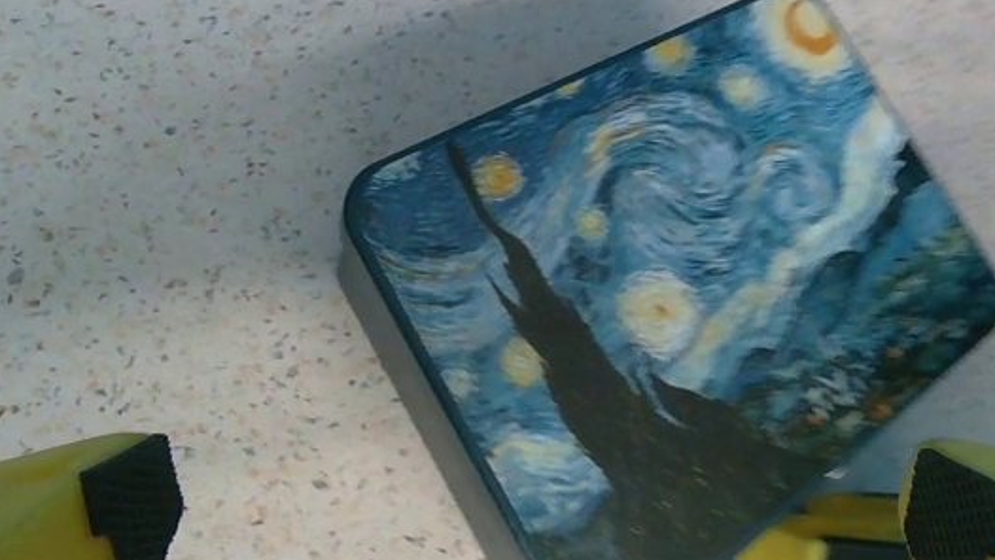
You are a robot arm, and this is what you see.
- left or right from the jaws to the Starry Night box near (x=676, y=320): Right
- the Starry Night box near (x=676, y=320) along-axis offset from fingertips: 9 cm
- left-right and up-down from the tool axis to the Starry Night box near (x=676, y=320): 4 cm to the right, then 4 cm down
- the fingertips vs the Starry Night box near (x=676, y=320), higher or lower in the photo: Lower
